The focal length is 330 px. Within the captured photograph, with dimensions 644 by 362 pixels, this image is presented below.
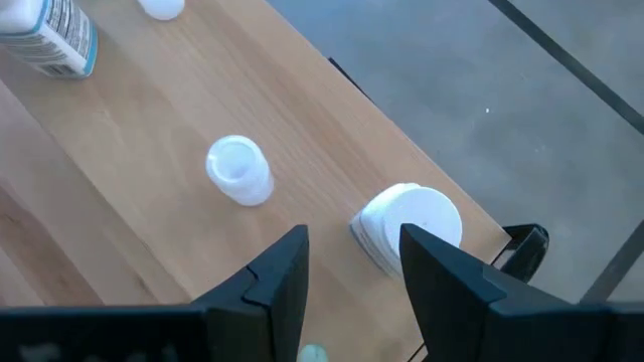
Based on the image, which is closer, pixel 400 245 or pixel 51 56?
pixel 400 245

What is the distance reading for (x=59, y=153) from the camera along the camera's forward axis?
379 millimetres

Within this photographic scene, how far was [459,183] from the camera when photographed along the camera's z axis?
1289 millimetres

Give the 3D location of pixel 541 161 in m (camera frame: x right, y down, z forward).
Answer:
(0.891, -0.085, 1.347)

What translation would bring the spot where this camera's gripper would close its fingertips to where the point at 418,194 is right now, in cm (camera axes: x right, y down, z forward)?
(3.3, -1.2, 5.0)

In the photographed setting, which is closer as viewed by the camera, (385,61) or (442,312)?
(442,312)

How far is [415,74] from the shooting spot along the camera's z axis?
1.388 m

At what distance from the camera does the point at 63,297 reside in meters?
0.345

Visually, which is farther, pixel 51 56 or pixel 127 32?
pixel 127 32

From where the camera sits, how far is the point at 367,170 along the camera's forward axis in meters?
0.249

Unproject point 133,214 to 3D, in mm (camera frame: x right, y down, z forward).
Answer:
(-138, 23, 228)

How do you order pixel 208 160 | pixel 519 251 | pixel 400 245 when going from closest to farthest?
pixel 400 245
pixel 208 160
pixel 519 251

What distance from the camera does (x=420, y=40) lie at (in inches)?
56.26

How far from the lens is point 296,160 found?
9.69 inches

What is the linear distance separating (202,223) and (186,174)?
0.127 ft

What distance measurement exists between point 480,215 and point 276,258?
0.693 ft

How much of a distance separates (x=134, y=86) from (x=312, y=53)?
14.2 centimetres

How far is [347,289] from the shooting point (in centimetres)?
22.8

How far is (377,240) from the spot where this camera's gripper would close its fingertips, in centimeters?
6.2

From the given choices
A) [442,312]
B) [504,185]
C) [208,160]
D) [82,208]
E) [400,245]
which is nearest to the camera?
[442,312]

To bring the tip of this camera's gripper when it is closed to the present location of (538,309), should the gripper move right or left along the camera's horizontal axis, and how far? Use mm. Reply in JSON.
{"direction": "right", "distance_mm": 24}

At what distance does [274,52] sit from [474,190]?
120.8 cm

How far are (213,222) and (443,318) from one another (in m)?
0.189

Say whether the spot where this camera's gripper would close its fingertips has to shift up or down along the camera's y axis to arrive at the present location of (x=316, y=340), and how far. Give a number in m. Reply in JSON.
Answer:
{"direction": "down", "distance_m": 0.089}

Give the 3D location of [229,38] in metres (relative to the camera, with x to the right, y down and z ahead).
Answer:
(-0.080, -0.117, 0.265)

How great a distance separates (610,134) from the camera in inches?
55.54

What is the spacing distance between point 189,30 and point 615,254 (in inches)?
65.83
